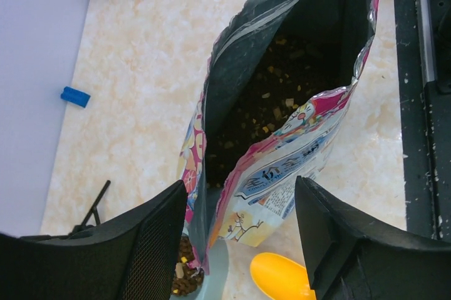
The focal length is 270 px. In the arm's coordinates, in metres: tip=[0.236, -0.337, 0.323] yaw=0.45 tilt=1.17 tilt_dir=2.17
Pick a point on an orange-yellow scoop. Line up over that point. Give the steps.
Orange-yellow scoop: pixel (279, 275)
Spot straight below the gripper: (307, 211)
Error right in the image ≈ -0.039 m
Error up in the image ≈ -0.089 m
Image right, in the arm's axes = (cos(yaw), sin(yaw)) = (cos(0.45), sin(0.45)) = (0.900, 0.435)
Image up, in the arm's axes = (-sin(yaw), cos(yaw)) = (-0.435, 0.900)
Move = error right × image right + error up × image up = -0.039 × (0.900, 0.435) + (-0.089) × (-0.435, 0.900) = (0.004, -0.097) m
Goal = tip + move = (0.236, -0.337) + (0.004, -0.097) = (0.240, -0.434) m
Length of the move = √(0.004² + (-0.097)²) = 0.097 m
Lined up before the move (within 0.02 m)? 0.097 ≥ 0.02, so no
